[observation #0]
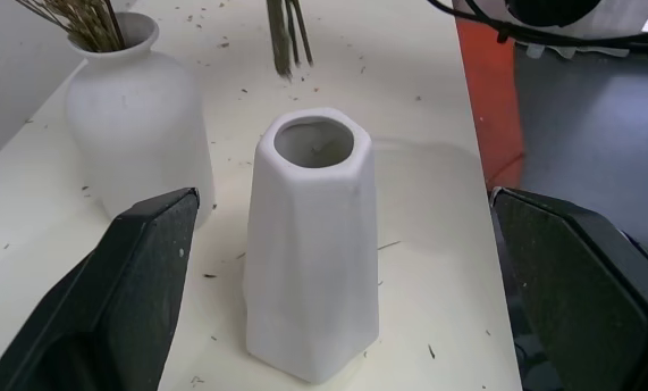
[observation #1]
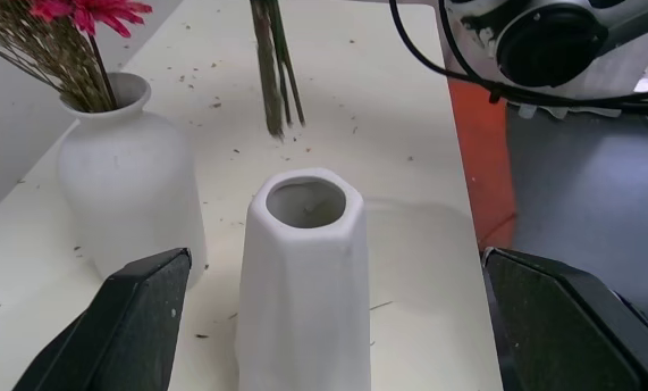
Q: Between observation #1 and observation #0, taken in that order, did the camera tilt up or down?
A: Down
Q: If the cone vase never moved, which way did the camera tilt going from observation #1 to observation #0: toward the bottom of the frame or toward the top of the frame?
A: Toward the bottom of the frame
